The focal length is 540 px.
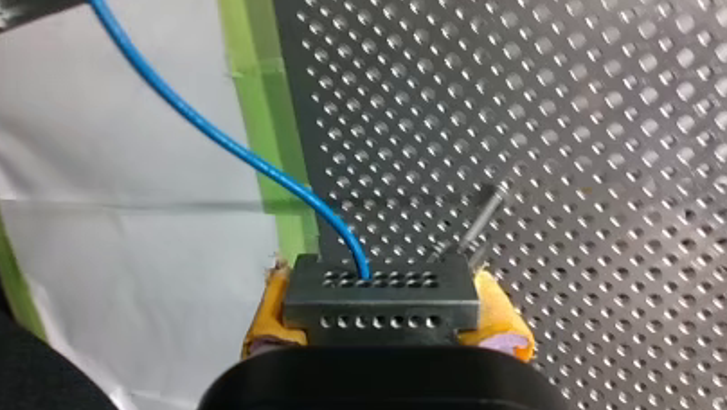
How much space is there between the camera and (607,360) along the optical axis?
39.6 cm

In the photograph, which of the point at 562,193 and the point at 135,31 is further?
the point at 135,31

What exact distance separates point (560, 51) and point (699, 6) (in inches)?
3.07

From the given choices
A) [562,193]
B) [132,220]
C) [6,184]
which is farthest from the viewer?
[6,184]

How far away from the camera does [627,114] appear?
1.126 ft

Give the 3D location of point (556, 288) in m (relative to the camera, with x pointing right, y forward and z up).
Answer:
(0.141, 0.393, -0.061)

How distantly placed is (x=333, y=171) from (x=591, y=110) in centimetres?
19.7

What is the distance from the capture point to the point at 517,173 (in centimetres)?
38.1

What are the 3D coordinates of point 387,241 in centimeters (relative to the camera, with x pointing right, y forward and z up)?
(2.0, 44.0, -3.0)

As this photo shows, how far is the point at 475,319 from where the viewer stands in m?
0.110

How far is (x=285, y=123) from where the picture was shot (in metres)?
0.444

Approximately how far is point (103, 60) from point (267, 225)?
0.217m

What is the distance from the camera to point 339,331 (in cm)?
11.2

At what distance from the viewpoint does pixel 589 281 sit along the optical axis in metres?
0.382

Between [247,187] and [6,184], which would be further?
[6,184]

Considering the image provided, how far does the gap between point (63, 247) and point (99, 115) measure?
0.179 metres

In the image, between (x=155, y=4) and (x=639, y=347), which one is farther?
(x=155, y=4)

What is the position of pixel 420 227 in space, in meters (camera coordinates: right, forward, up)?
(0.045, 0.426, -0.018)

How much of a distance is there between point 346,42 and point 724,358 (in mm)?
344

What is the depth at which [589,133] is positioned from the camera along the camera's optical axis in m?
0.356

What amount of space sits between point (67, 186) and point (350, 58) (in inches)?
14.28

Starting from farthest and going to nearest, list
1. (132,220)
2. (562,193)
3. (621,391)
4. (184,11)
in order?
(132,220), (184,11), (621,391), (562,193)

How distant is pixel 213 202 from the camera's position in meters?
0.502
